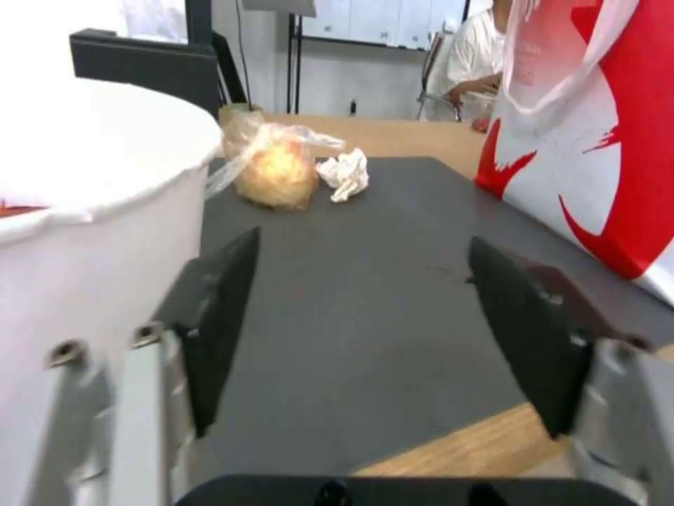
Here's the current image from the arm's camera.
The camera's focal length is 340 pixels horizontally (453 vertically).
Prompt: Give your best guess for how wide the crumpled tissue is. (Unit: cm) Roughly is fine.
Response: 5 cm.

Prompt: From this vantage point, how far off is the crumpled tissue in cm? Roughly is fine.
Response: 41 cm.

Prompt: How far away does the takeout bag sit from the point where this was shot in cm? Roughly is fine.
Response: 33 cm.

